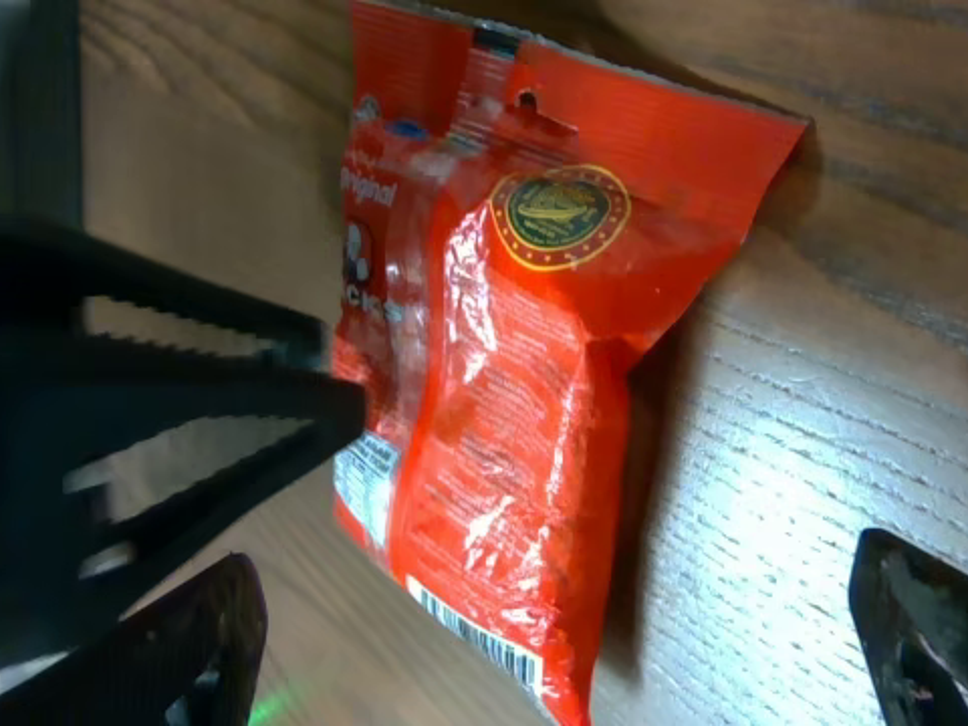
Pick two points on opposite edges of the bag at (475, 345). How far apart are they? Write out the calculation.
True size ≈ 13.8 cm
Edge pixels: (393, 574), (581, 55)
Size in pixels = sqrt((581 - 393)^2 + (574 - 55)^2) = 552 px
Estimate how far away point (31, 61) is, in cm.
32.8
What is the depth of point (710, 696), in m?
0.16
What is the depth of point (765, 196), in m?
0.13
